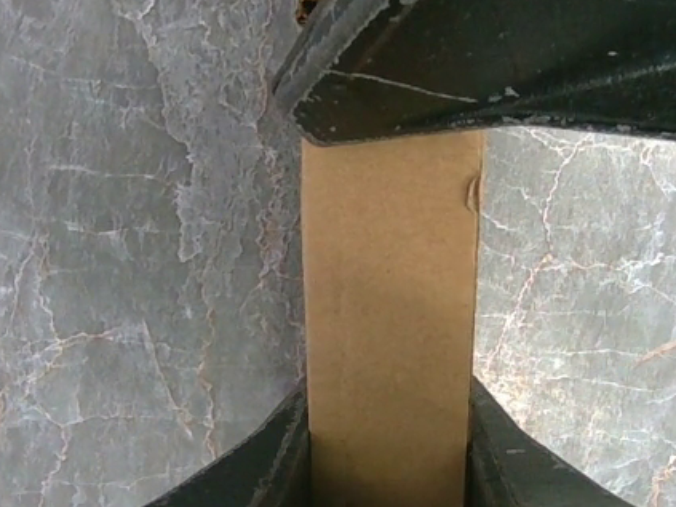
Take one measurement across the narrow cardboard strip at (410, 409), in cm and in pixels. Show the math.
Real span ~ 2.4 cm
Edges: (310, 409), (467, 409)
Apparent span = 467 - 310 = 157 px
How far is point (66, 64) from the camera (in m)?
0.167
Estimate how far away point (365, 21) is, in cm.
6.7
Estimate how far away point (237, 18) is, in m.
0.167
